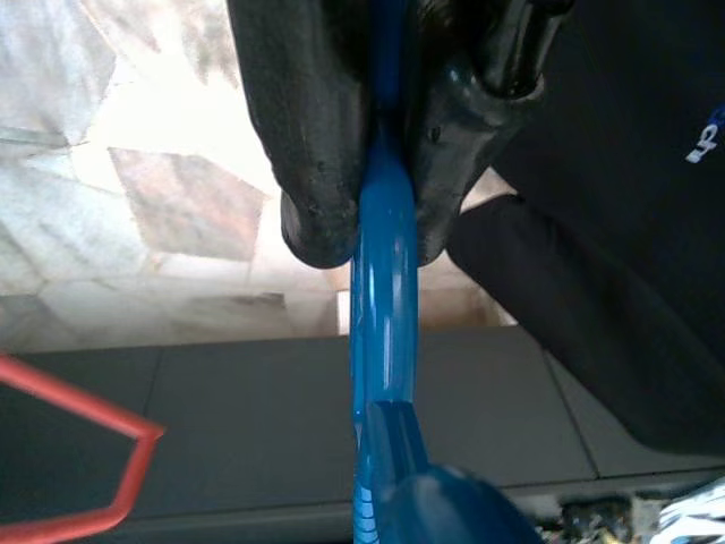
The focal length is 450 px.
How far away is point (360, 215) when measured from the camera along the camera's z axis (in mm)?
68

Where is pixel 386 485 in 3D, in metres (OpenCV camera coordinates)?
(0.004, 0.031, 0.066)

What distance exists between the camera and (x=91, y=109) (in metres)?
0.765

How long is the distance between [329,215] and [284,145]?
0.049ft

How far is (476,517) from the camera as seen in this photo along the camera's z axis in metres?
0.049

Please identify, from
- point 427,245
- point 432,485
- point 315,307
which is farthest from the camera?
point 315,307

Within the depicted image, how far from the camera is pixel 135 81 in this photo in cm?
73.8

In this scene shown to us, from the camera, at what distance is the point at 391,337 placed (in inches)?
2.65

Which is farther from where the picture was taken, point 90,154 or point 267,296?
point 267,296

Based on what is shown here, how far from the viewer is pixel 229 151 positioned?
84.0 cm

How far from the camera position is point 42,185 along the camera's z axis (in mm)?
857

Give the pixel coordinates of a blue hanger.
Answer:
[382,341]

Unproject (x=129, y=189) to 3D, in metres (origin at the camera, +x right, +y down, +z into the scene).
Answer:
(-0.451, -0.170, 0.879)

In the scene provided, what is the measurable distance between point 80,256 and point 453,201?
3.633ft

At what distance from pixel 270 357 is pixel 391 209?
84.1 centimetres

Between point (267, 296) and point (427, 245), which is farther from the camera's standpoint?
point (267, 296)

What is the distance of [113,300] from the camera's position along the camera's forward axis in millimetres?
1089

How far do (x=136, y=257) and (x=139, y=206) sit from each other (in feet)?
0.477
